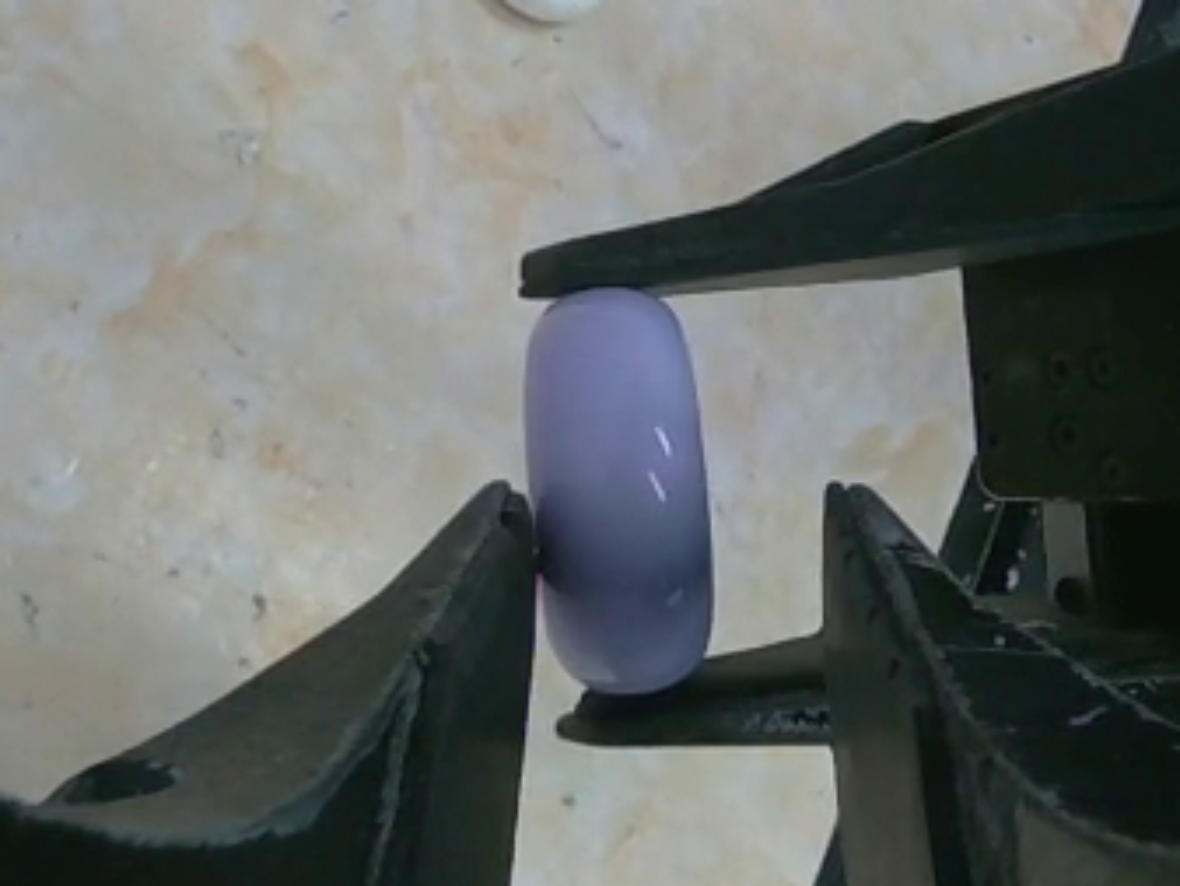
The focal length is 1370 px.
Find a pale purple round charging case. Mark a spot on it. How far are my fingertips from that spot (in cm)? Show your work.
Where the fingertips would meet: at (681, 522), depth ≈ 14.9 cm
Pale purple round charging case: at (611, 414), depth ≈ 15.1 cm
Ahead = object depth - fingertip depth = 15.1 - 14.9 = 0.2 cm
Right of the fingertips ≈ -0.8 cm
Down from the fingertips ≈ -1.2 cm
Distance = √(ahead² + right² + down²) = √(0.2² + (-0.8)² + (-1.2)²) = 1.5 cm
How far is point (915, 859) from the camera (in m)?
0.08
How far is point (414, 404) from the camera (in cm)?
38.9
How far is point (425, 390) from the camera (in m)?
0.39
